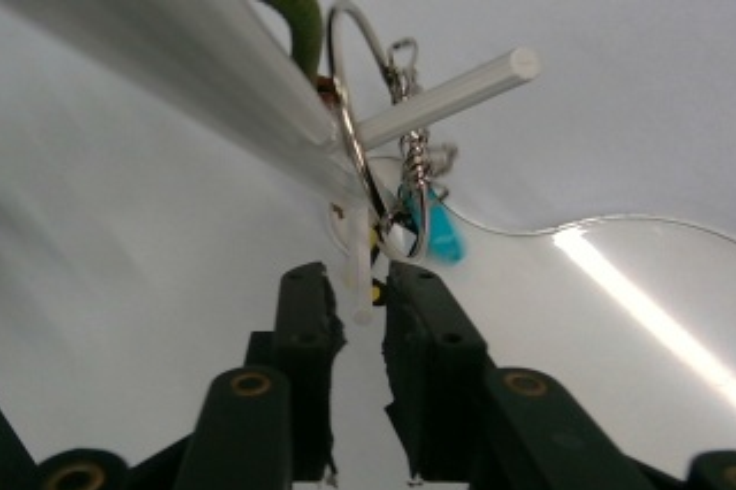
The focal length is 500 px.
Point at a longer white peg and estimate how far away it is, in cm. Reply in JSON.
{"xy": [454, 88], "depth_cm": 11.0}
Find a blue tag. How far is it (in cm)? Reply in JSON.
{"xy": [445, 235], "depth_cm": 24.1}
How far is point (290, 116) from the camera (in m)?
0.101
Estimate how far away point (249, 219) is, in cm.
29.2
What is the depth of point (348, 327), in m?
0.276
